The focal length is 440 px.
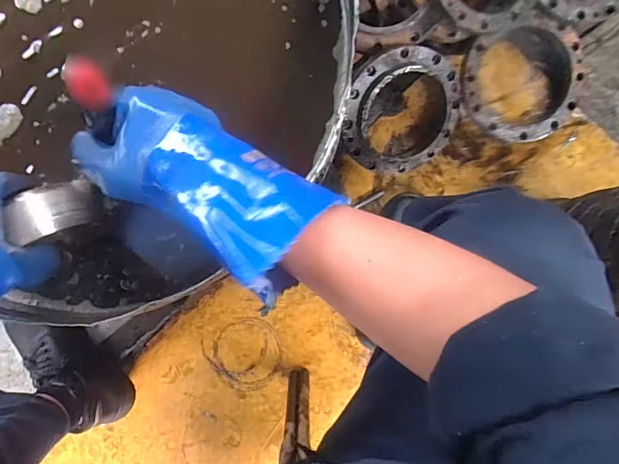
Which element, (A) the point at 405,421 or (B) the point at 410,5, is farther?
(B) the point at 410,5

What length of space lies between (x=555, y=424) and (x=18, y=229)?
409mm

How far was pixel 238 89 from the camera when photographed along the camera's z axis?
1.525 ft

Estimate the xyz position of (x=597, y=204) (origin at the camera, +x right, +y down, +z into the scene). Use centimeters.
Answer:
(33.8, -3.2, 56.0)

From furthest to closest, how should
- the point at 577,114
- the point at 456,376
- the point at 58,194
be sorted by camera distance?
the point at 577,114 > the point at 58,194 > the point at 456,376

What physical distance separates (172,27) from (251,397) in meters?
0.599

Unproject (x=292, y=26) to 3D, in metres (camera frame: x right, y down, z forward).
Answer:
(-0.019, -0.216, 0.467)

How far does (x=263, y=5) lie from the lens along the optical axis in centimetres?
46.7

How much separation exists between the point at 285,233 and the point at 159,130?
11.7cm

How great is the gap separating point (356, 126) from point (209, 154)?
1.562ft

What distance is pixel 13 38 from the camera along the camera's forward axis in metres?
0.464

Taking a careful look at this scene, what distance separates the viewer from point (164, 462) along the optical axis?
0.768m

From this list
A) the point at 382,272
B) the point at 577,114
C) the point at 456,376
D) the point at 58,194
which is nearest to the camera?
the point at 456,376

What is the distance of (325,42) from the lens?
465 mm

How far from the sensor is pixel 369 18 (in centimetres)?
79.1

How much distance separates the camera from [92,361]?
744mm

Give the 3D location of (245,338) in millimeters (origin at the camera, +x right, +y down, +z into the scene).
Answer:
(-115, 189, 774)

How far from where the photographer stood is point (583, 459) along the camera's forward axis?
180 mm

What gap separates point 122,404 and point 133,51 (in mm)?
553

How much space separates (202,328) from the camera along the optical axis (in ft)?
2.549

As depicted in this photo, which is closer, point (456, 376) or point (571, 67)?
point (456, 376)

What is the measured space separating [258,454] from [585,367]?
26.95 inches

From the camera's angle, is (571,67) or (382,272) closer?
(382,272)
